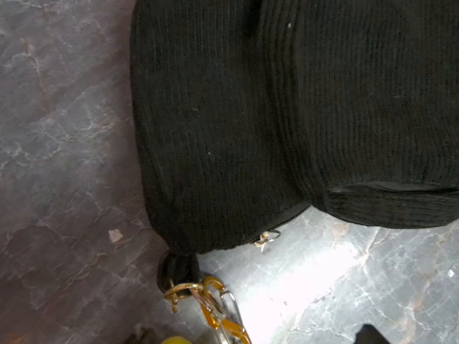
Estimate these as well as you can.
What advance is still needed to bring the fingertips level with the soft black ribbed fabric bag at (x=324, y=96)?
A. 2.6 inches
B. 4.1 inches
B

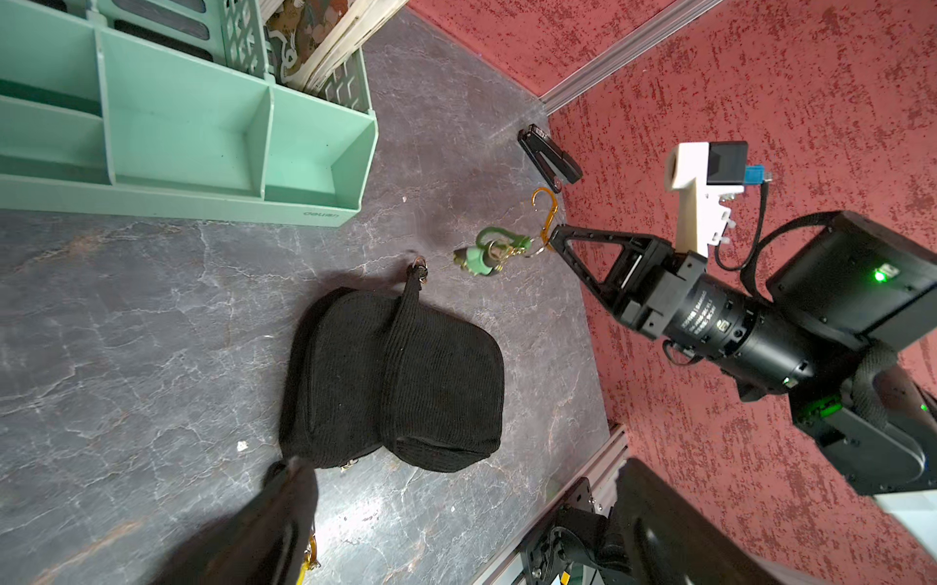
What advance is still needed to bring the fingertips level with the green decoration?
A. 4.5 inches
B. 8.8 inches
C. 33.6 inches
D. 17.2 inches
B

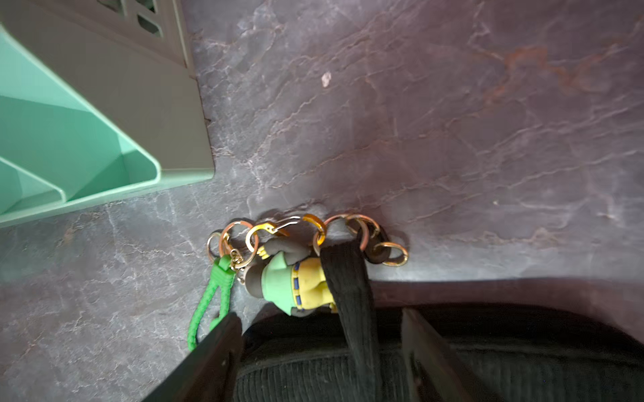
What advance is still needed to bring the fingertips level with the green-and-yellow figure decoration at (x=296, y=281)?
A. 3.1 inches
B. 1.3 inches
C. 2.0 inches
B

